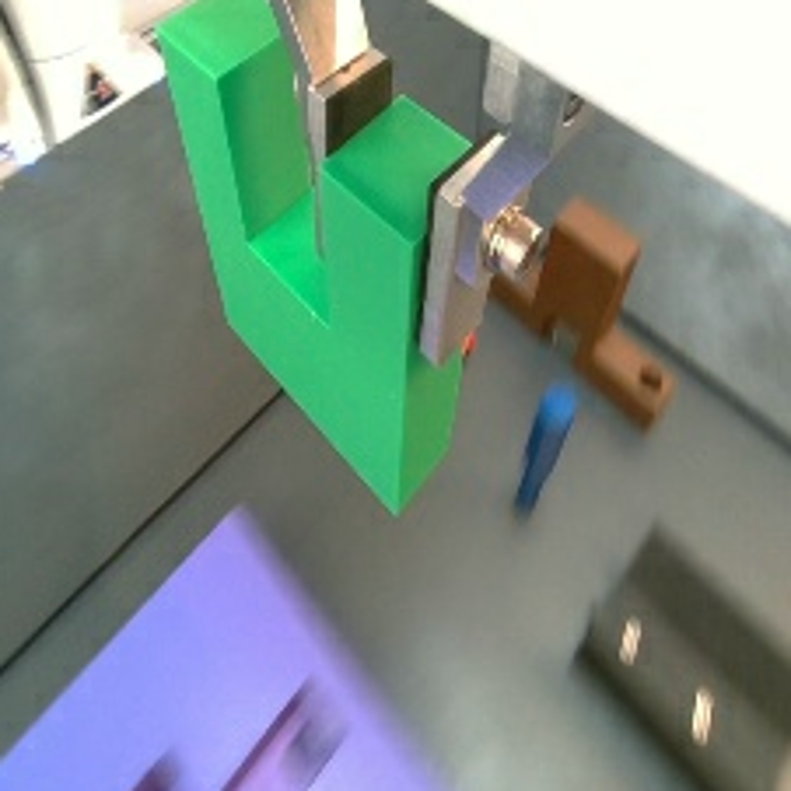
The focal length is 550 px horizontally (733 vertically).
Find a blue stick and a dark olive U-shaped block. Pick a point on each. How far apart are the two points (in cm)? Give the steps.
Blue stick: at (547, 446), depth ≈ 35.9 cm
Dark olive U-shaped block: at (715, 673), depth ≈ 35.7 cm
Gap across the image ≈ 15.8 cm
Depth gap = 35.9 - 35.7 = 0.2 cm
Distance = √(gap across the image² + depth gap²) = √(15.8² + 0.2²) = 15.8 cm
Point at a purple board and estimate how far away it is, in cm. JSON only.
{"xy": [187, 691], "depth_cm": 31.9}
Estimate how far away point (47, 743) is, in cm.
30.8
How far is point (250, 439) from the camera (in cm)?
46.3
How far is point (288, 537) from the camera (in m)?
0.421
